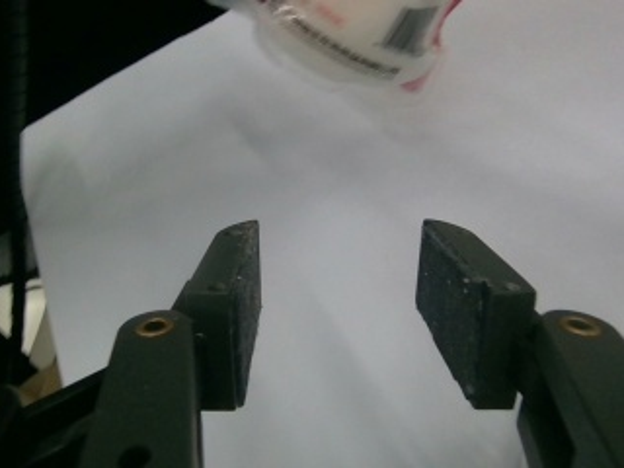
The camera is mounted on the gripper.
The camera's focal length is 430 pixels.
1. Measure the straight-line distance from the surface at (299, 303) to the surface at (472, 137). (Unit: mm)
~138 mm
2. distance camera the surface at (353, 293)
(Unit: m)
~0.209 m
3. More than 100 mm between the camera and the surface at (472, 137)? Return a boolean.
True
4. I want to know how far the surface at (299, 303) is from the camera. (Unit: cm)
~21.5 cm
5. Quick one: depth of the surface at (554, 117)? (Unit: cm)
~23.8 cm
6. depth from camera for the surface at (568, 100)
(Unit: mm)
~242 mm
